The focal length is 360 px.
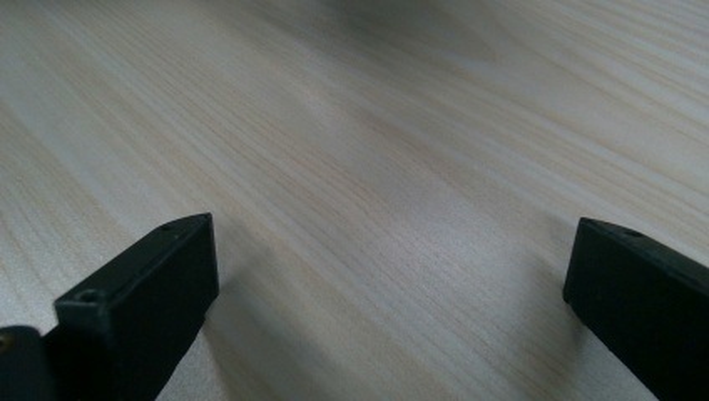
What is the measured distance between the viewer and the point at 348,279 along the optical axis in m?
0.100

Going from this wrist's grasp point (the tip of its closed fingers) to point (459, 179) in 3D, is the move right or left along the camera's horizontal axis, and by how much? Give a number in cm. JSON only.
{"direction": "right", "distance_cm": 2.4}

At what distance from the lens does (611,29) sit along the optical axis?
144mm

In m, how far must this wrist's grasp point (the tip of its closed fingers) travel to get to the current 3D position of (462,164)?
0.032

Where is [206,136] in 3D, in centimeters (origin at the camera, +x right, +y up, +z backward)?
(-5.0, 2.2, -12.2)

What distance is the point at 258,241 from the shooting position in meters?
0.105

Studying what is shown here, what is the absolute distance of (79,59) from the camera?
139mm

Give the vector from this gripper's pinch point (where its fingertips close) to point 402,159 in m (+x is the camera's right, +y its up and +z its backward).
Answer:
(0.007, 0.020, -0.005)

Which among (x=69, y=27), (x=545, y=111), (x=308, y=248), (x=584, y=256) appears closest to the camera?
(x=584, y=256)

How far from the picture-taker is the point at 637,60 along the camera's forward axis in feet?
0.448

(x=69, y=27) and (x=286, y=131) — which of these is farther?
(x=69, y=27)

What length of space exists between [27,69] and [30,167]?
0.158 ft

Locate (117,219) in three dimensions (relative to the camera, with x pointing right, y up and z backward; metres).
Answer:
(-0.071, -0.006, -0.109)

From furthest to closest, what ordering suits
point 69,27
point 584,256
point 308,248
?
point 69,27, point 308,248, point 584,256

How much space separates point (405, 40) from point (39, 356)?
14.0 centimetres

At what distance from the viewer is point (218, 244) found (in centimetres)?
10.5

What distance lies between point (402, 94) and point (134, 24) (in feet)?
0.375

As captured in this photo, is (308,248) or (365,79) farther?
(365,79)

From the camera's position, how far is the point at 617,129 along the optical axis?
12.2 cm

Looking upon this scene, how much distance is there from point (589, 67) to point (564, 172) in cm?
5.1

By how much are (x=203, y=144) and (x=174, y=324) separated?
70 mm

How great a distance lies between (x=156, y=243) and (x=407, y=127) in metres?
0.085

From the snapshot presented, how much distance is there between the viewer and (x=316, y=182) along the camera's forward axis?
0.373ft

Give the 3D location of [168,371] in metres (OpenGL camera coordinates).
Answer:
(-0.034, -0.031, -0.065)

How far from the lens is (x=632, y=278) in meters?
0.066

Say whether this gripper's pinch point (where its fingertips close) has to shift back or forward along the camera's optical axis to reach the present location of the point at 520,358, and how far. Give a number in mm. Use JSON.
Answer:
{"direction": "back", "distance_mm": 22}

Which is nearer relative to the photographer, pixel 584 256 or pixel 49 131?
pixel 584 256
